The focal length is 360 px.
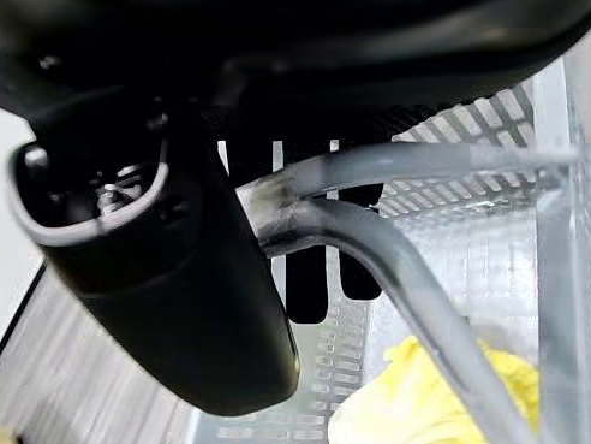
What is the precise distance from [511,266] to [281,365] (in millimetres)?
335

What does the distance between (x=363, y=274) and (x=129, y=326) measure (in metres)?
0.079

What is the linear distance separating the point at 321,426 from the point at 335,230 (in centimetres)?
31.2

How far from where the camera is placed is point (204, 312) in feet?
0.205

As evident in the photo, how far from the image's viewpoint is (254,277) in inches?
2.64

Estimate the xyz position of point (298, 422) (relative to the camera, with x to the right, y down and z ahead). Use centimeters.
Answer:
(0.3, 18.4, 31.8)

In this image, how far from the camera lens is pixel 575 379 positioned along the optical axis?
177 mm

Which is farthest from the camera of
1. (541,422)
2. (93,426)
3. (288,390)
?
(93,426)

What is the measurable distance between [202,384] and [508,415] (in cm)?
12.6

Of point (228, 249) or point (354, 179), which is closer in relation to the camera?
point (228, 249)

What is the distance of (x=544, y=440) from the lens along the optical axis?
168 millimetres

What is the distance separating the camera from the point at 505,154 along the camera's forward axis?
20.2cm

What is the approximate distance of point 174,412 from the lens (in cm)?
104.8

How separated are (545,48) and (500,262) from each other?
341 mm

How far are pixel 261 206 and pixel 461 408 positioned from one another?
243mm

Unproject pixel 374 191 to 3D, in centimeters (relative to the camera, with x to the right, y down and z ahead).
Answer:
(2.3, -0.9, 10.9)

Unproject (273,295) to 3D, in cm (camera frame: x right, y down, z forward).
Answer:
(-0.5, 1.5, 7.5)

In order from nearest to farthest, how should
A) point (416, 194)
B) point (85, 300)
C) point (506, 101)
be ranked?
point (85, 300), point (506, 101), point (416, 194)

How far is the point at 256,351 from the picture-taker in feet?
0.240

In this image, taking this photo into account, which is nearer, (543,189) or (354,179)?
(354,179)

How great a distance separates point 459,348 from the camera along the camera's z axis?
0.124 metres

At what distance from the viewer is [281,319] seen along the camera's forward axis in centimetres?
7.8

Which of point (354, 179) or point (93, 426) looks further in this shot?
point (93, 426)
